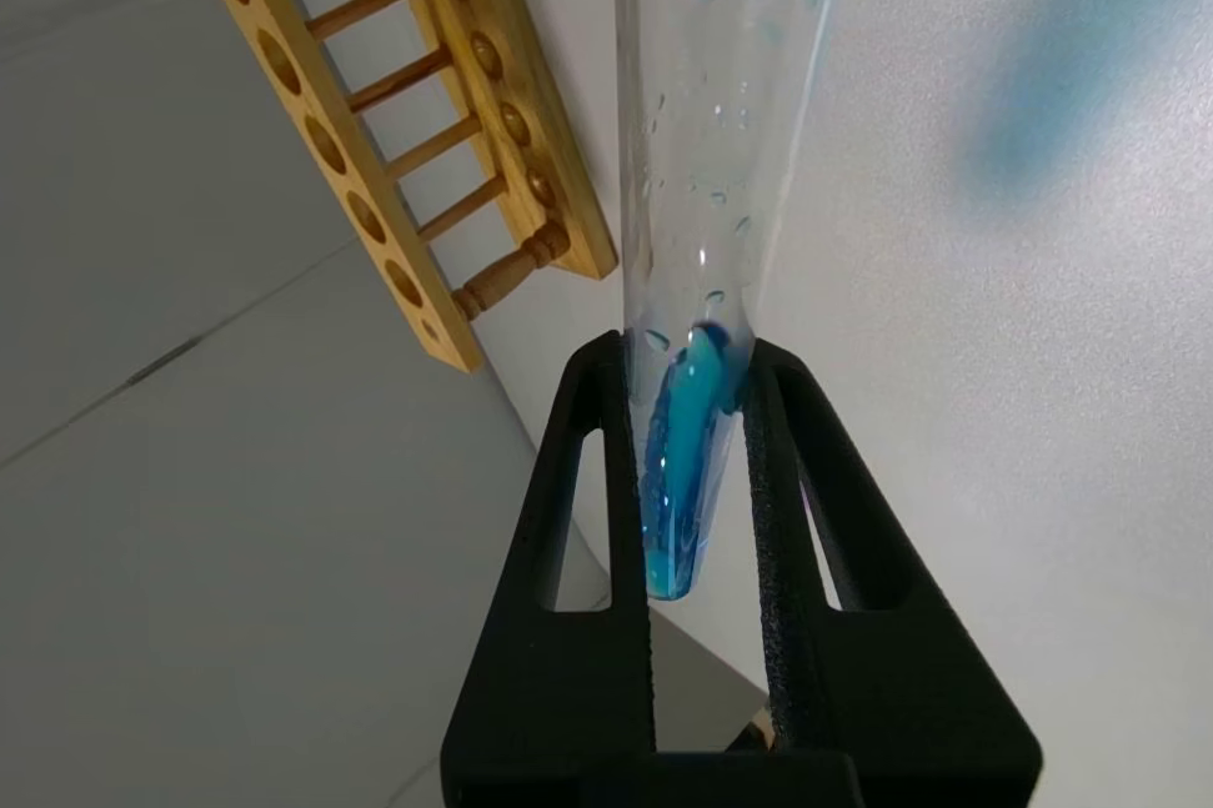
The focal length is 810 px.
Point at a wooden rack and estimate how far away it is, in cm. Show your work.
Pixel: (536, 142)
Opposite edges: (318, 168), (539, 43)
Span in pixels = √((539 − 318)² + (168 − 43)²) = 254 px
True span ≈ 9.4 cm
Depth = focal length × true span ÷ span in pixels = 810 × 9.4 ÷ 254 = 30.0 cm
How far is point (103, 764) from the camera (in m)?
0.515
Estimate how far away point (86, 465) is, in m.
0.463
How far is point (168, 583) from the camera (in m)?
0.512
